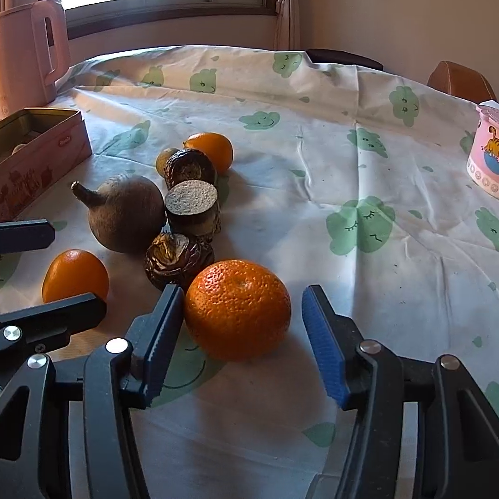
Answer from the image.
**In image coordinates, must the small orange fruit at (236, 304) move up or down to reach the tiny orange fruit at (216, 145)?**
up

**In the robot's view, is the small orange fruit at (236, 304) narrower than 3.6 inches? Reply YES or NO.**
YES.

**To end up at the small orange fruit at (236, 304), does the tiny orange fruit at (216, 145) have to move farther from the camera or closer to it?**
closer

